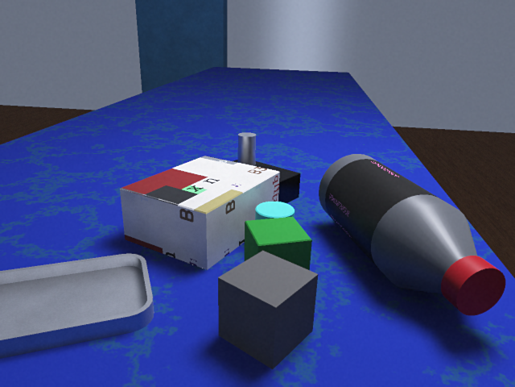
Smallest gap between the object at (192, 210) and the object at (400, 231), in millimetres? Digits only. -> 35
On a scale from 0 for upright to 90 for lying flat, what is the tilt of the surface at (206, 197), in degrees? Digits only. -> 90
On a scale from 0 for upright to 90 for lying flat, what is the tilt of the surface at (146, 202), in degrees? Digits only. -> 0
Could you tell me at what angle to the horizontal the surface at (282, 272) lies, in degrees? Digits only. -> 0
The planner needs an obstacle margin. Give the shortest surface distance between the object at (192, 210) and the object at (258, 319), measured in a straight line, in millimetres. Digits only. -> 51
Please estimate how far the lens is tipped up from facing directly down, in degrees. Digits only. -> 68
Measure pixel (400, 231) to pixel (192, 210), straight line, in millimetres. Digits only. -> 133
